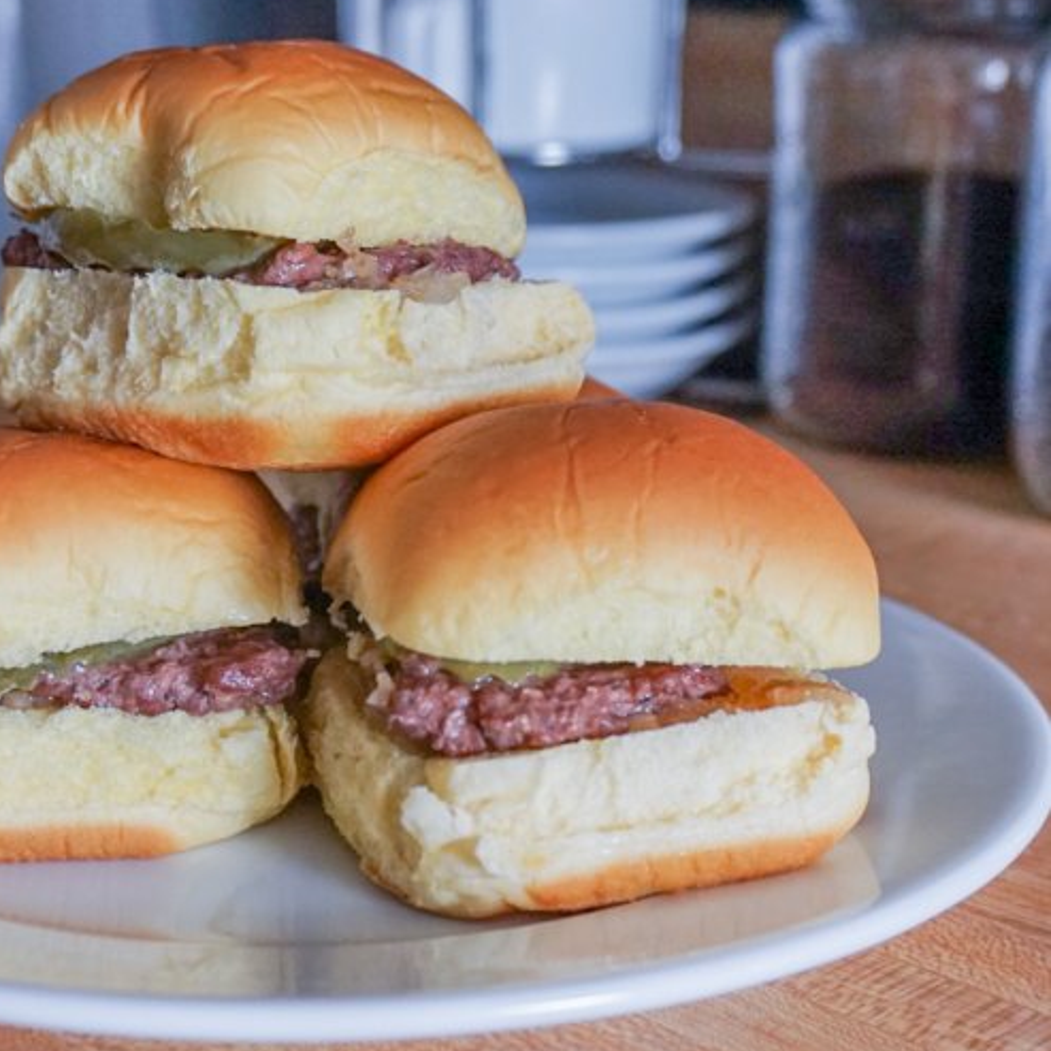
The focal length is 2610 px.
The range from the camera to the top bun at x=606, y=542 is eleven inches.
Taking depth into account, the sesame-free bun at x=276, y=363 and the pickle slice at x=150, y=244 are one inch apart.
